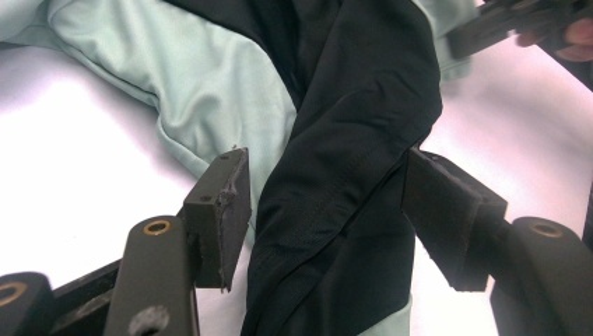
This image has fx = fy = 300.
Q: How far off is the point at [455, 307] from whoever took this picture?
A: 17.1 centimetres
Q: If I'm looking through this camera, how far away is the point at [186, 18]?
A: 16.2 centimetres
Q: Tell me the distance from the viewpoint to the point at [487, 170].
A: 24.1 centimetres
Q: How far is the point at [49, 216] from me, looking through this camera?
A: 12.5 centimetres
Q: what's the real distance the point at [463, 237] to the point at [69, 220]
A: 14.6 centimetres
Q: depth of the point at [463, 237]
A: 7.4 centimetres
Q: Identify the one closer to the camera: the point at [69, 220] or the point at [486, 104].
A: the point at [69, 220]
